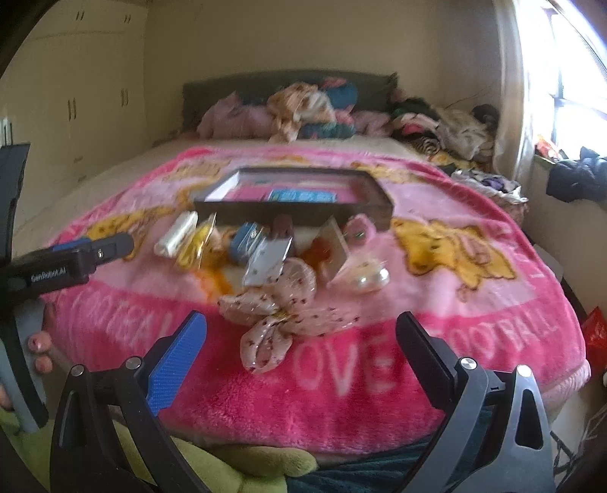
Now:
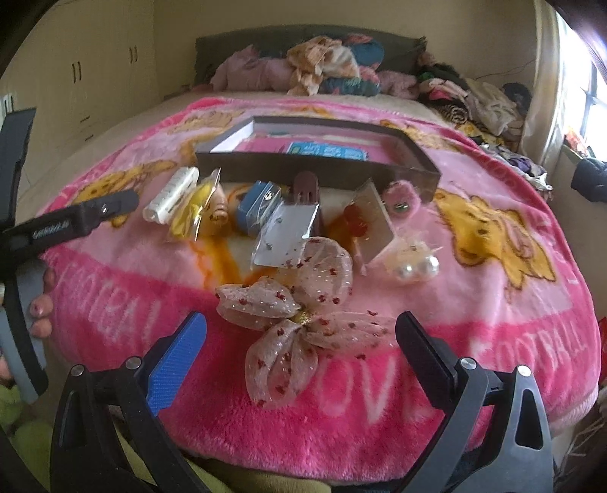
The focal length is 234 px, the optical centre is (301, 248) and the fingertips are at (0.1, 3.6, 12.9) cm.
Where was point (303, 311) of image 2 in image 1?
[281, 312]
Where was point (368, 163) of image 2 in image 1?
[331, 204]
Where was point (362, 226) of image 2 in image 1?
[325, 252]
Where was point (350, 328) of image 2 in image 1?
[315, 318]
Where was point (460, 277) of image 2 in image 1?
[410, 283]
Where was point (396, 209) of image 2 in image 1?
[355, 238]
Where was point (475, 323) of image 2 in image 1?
[421, 315]
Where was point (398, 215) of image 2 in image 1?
[357, 242]
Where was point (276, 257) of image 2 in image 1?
[261, 278]
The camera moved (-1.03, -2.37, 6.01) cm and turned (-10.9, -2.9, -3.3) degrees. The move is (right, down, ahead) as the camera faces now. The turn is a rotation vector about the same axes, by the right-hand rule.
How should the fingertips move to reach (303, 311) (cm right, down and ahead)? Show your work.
In image 1: (281, 312)
Lens distortion: small
Without the rotation = (281, 312) rotated by (10.9, 2.9, 3.3) degrees = (291, 265)
Parallax in y = 265 - 311 = -46 px
Pixels from centre = 265 - 248 = 17 px
Depth = (focal length × move down - pixels from centre × move ahead) / parallax = (234 × (-2.37) - 17 × 6.01) / (-46) = (-554.58 - 102.17) / (-46) = -656.75 / (-46) = 14.3 cm
Right of the camera = (x - centre x) × depth / focal length = (303 - 301) × 14.3 / 234 = 0.1 cm
Down from the camera = (y - centre y) × depth / focal length = (311 - 248) × 14.3 / 234 = 3.9 cm
Offset = (right, down, depth) - fingertips = (0.1, 3.9, 14.3) - (0.1, 3.6, 12.9) = (0.0, 0.3, 1.4) cm
Between the fingers? maybe
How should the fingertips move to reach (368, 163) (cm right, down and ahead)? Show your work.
In image 1: (331, 204)
Lens distortion: too large to triangulate
Estimated depth ≈ 23.3 cm
Right of the camera ≈ 7.2 cm
Down from the camera ≈ -9.2 cm
Offset = (right, down, depth) - fingertips = (7.2, -9.2, 23.3) - (0.1, 3.6, 12.9) = (7.1, -12.8, 10.4) cm
Between the fingers? no
